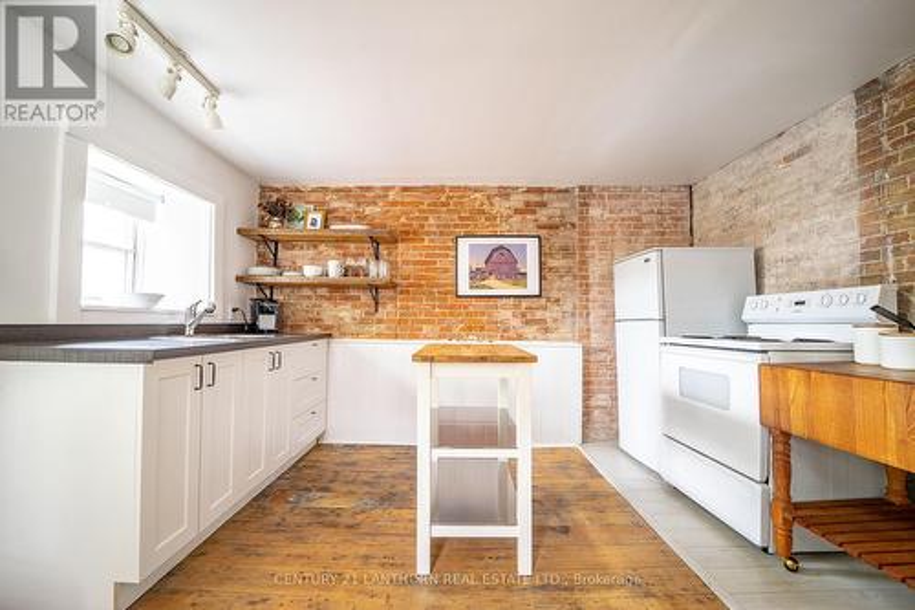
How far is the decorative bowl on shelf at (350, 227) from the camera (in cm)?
338.0
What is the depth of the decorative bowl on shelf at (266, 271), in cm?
338.3
